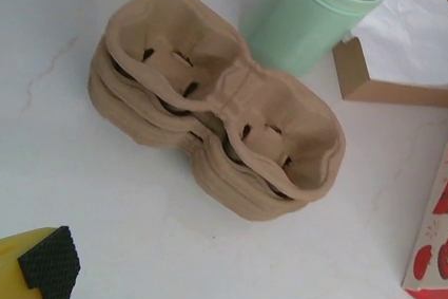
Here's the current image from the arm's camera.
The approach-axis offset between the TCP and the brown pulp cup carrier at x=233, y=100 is 22cm.
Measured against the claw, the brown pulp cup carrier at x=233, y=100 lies left.
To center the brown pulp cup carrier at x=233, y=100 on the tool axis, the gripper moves 3cm left and 7cm down.
